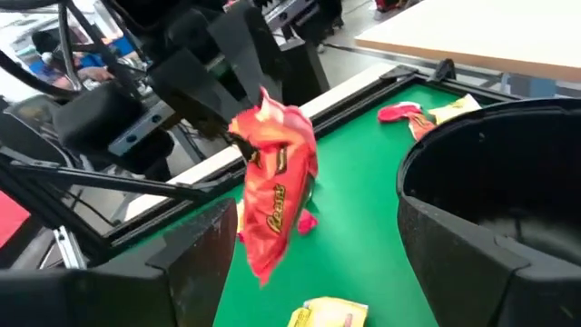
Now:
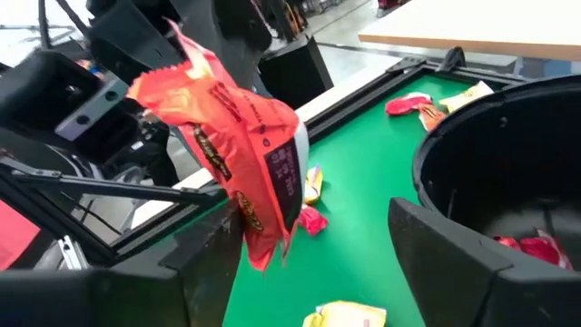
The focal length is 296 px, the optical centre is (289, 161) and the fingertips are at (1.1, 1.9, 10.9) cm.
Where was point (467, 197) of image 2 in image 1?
[447, 204]
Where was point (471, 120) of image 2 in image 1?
[451, 135]
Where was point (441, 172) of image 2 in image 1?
[424, 180]
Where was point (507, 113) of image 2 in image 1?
[485, 130]
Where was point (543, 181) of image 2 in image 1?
[515, 192]
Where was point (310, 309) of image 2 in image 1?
[299, 303]
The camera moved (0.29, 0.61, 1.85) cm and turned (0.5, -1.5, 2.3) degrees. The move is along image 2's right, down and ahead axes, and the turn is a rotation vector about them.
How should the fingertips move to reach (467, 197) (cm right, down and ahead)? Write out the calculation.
Match in image 1: (447, 204)
Lens distortion: small
Without the rotation = (447, 204) rotated by (-0.5, 1.5, -2.3) degrees = (459, 201)
Parallax in x = 459 - 467 = -8 px, too small to triangulate
Depth: about 26.8 cm
Right of the camera: about 16.3 cm
Down from the camera: about 3.3 cm
From the fingertips = (right, down, depth) - fingertips = (16.3, 3.3, 26.8) - (1.1, 1.9, 10.9) = (15.2, 1.4, 15.9) cm
Between the fingers? no
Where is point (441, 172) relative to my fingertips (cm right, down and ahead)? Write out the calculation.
Match in image 1: (424, 180)
Lens distortion: small
Without the rotation = (424, 180) rotated by (-0.5, 1.5, -2.3) degrees = (434, 177)
Parallax in x = 434 - 441 = -7 px, too small to triangulate
Depth: about 24.4 cm
Right of the camera: about 12.7 cm
Down from the camera: about 0.9 cm
From the fingertips = (right, down, depth) - fingertips = (12.7, 0.9, 24.4) - (1.1, 1.9, 10.9) = (11.6, -1.0, 13.5) cm
Between the fingers? no
